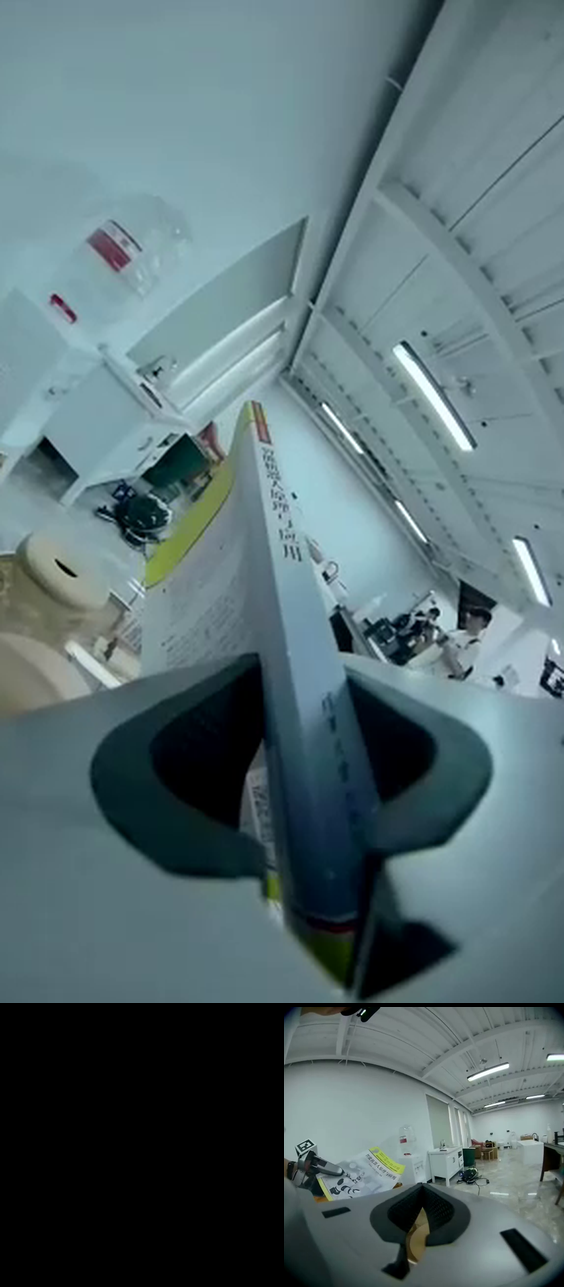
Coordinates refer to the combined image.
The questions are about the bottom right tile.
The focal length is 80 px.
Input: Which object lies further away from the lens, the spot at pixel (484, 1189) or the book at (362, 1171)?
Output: spot at pixel (484, 1189)
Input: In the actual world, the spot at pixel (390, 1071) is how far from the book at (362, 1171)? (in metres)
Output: 2.28
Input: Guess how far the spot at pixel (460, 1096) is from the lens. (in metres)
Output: 3.02
